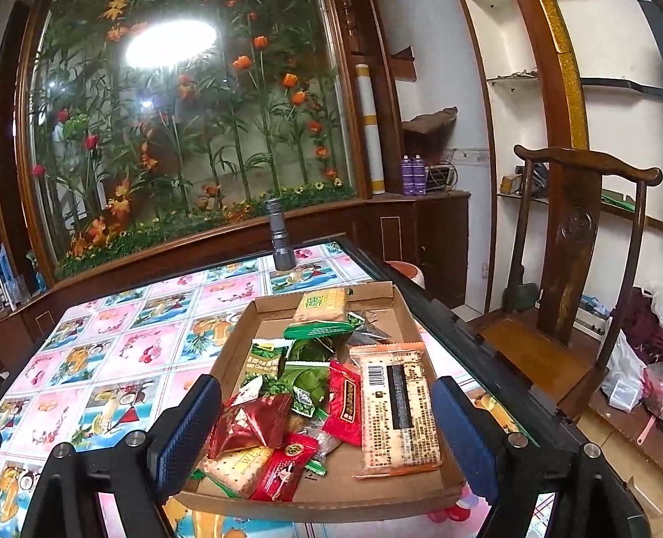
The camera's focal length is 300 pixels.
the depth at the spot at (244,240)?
It's about 137.4 centimetres away.

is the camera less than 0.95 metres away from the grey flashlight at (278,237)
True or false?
true

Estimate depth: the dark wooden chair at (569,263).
Approximately 57.9 centimetres.

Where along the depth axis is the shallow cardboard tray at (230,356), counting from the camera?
31.1 centimetres or so.

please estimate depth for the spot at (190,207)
Depth: 132.5 centimetres.

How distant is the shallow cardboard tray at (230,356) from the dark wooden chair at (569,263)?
I'd say 79.1 centimetres.

